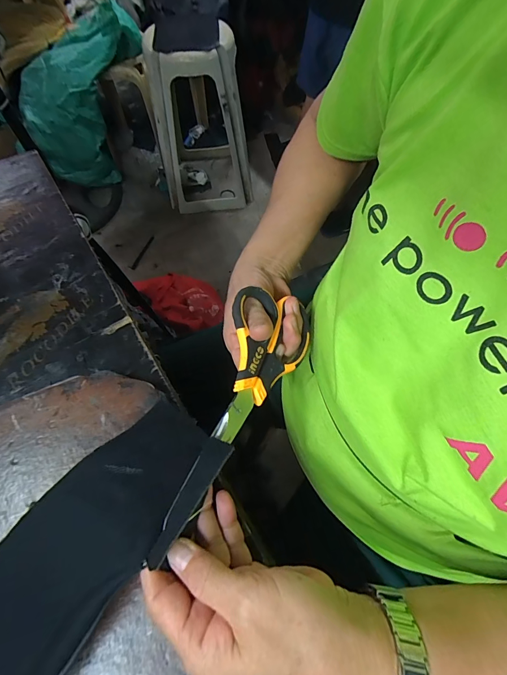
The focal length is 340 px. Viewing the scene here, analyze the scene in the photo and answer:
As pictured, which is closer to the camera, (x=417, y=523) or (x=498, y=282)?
(x=498, y=282)

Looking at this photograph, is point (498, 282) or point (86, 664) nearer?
point (498, 282)

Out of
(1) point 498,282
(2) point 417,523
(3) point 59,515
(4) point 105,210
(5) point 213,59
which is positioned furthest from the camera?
(4) point 105,210

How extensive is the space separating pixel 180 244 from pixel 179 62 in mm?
576

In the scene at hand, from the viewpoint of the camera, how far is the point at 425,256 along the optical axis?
19.3cm

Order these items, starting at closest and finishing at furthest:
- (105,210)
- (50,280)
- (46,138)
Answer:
(50,280)
(46,138)
(105,210)

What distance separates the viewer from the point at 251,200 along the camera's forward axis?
1.359 meters

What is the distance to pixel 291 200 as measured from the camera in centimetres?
35.1

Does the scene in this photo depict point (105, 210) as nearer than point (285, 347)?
No

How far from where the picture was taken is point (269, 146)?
1470 millimetres

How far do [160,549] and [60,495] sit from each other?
0.072m

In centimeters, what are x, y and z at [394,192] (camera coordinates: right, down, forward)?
(8.8, -9.1, 20.4)

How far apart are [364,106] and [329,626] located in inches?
13.22

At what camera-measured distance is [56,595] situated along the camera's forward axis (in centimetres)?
20.7

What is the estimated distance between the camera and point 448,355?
20.6cm

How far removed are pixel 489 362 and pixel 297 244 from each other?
8.88 inches

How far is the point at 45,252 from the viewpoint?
0.390 metres

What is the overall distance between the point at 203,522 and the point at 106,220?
58.47 inches

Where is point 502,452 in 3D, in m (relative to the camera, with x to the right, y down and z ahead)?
(0.128, 0.058, 0.175)

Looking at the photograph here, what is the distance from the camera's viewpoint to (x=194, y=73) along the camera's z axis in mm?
944

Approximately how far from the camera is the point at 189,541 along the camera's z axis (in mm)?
220

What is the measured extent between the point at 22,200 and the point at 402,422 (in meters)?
0.500

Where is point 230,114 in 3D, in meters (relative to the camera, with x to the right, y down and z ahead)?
(-0.074, -0.734, 1.064)
